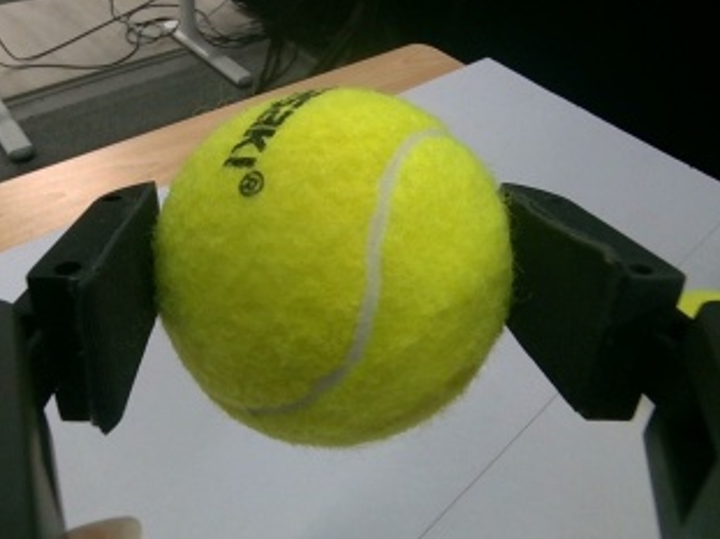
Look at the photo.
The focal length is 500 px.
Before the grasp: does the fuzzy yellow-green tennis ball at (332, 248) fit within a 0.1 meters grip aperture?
yes
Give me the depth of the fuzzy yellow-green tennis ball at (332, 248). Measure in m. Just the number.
0.078
